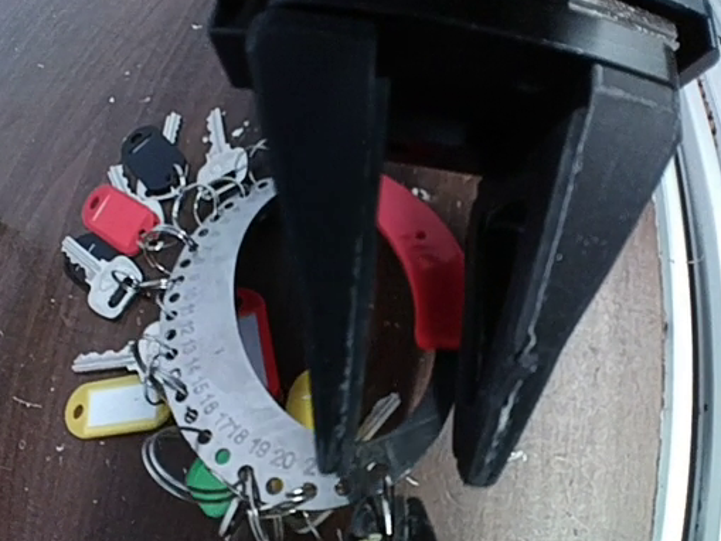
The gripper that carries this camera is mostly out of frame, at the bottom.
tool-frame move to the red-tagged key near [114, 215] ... 118 mm left, then 34 mm up, then 107 mm forward
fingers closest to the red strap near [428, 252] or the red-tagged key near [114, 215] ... the red strap
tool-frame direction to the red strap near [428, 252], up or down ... up
